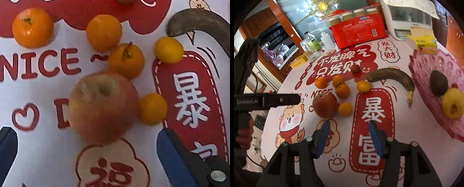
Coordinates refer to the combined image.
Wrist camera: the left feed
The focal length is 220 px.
Seen from the camera, point column 51, row 100 lies at a depth of 223 millimeters.
The actual distance between the browned banana at column 213, row 32 and the red apple at column 104, row 106 is close to 210 millimeters.
The distance between the lens and point column 28, row 20 is 197 millimeters.
Seen from the camera, the browned banana at column 213, row 32 lies further off than point column 193, row 172 by about 202 millimeters.
The red apple at column 104, row 106 sits 178 millimeters from the camera.
Seen from the camera, point column 222, row 132 lies at a depth of 269 millimeters.
In this image, the depth of point column 145, row 116 is roughly 220 millimeters.
In camera coordinates, point column 181, row 97 has a depth of 263 millimeters.
